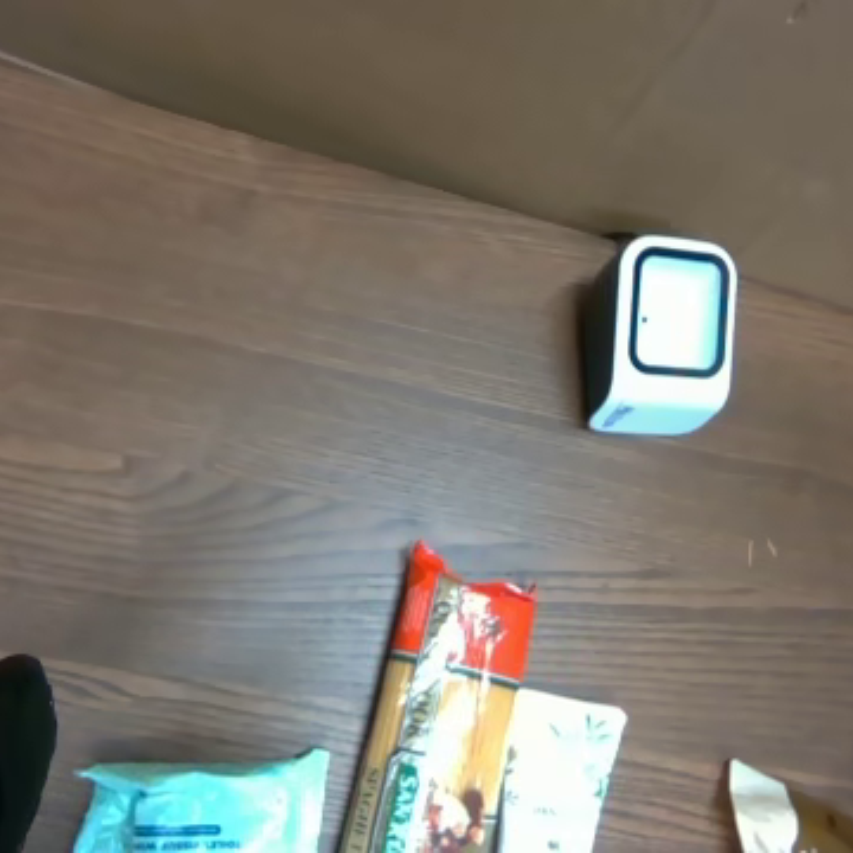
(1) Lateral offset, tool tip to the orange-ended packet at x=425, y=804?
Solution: 0.5 inches to the left.
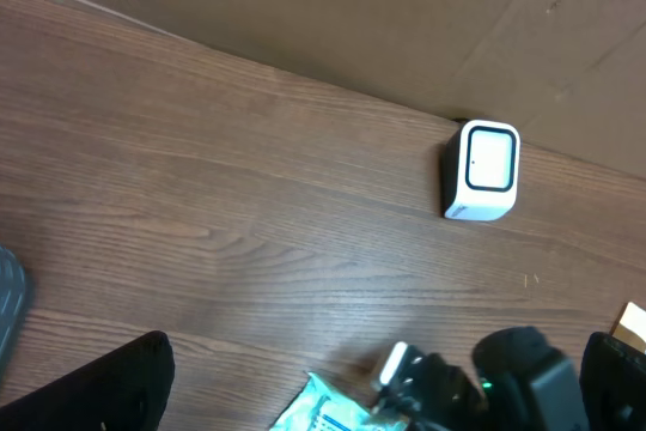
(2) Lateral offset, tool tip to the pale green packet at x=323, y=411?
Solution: 2.2 inches to the left.
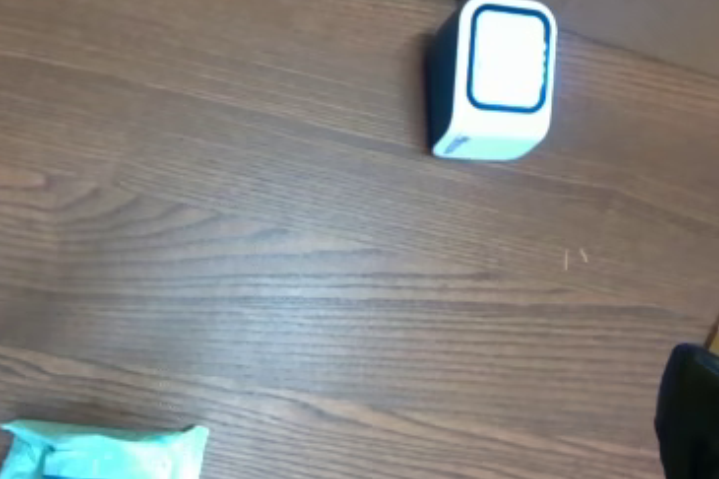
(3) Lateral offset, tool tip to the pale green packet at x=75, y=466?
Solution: 5.9 inches to the left.
